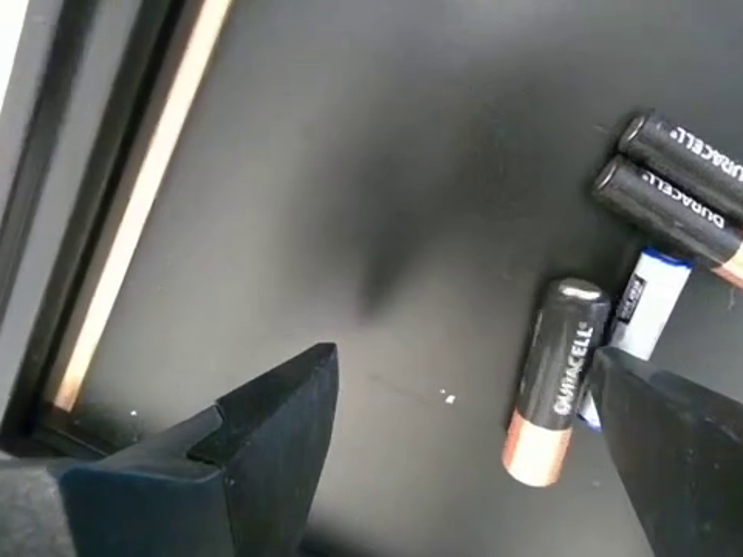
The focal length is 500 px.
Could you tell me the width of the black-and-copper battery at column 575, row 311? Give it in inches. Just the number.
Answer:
0.5
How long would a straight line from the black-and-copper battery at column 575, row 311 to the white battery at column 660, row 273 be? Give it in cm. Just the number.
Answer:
1.9
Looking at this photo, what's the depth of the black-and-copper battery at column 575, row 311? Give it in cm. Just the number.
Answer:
10.8
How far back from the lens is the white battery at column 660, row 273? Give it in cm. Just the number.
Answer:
10.3
